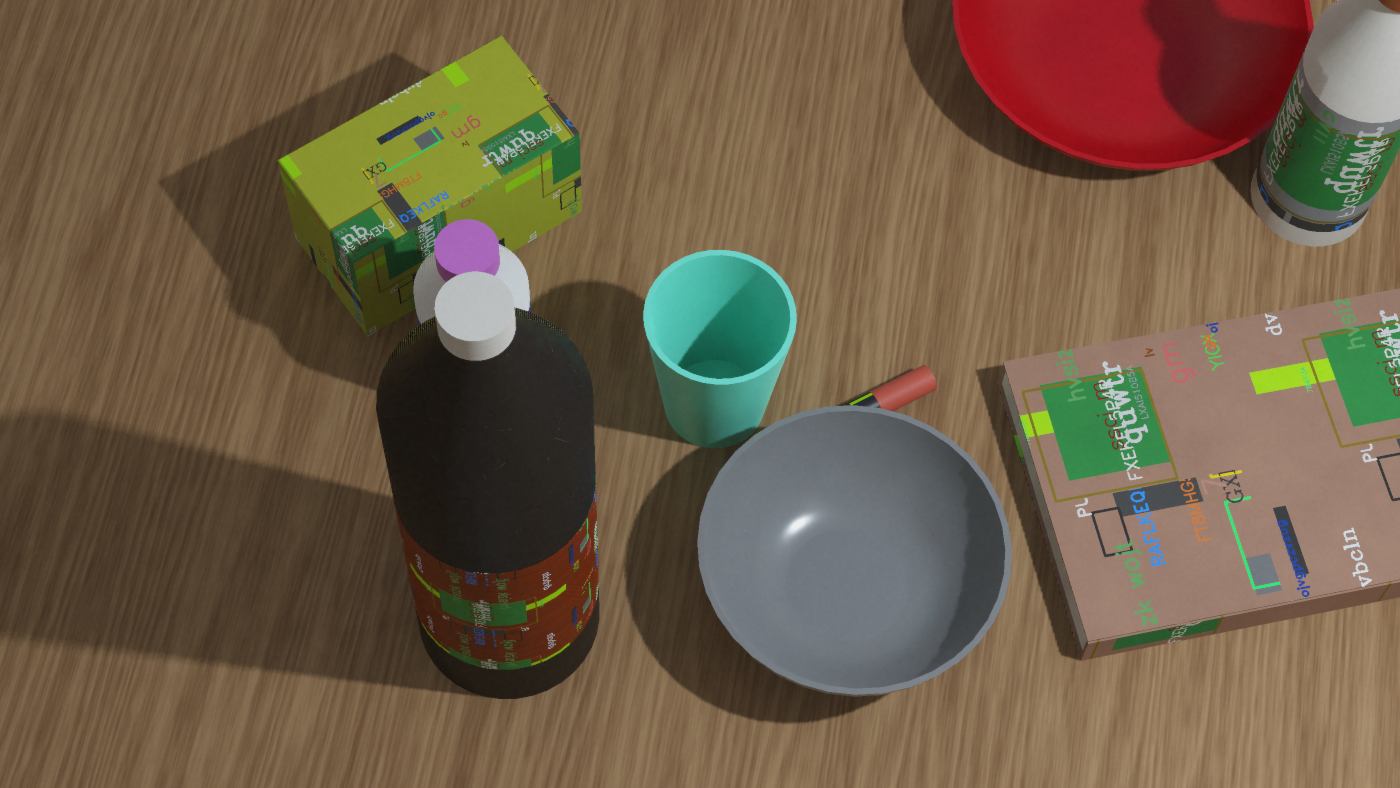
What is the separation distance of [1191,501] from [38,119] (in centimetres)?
63.5

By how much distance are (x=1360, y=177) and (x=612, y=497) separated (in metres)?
0.41

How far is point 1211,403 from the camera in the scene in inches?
50.48

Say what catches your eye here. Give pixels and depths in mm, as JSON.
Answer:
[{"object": "bottle", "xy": [494, 489], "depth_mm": 1018}, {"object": "cup", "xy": [718, 339], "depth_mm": 1293}]

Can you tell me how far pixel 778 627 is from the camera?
4.070 ft

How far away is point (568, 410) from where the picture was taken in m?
1.02

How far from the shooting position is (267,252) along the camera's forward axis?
1335 mm

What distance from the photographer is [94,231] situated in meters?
1.34

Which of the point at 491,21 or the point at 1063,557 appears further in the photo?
the point at 491,21

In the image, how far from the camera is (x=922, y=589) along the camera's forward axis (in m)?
1.25

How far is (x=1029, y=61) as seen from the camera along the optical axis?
1.39m

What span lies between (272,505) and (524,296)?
17.0 centimetres

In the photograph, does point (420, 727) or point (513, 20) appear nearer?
point (420, 727)

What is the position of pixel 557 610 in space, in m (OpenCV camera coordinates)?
(-0.064, 0.097, 1.150)

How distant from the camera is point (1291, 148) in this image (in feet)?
4.25

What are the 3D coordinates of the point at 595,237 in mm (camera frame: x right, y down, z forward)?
(-55, -82, 1344)

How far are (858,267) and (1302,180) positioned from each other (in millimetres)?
230

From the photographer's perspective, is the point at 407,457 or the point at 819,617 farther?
the point at 819,617
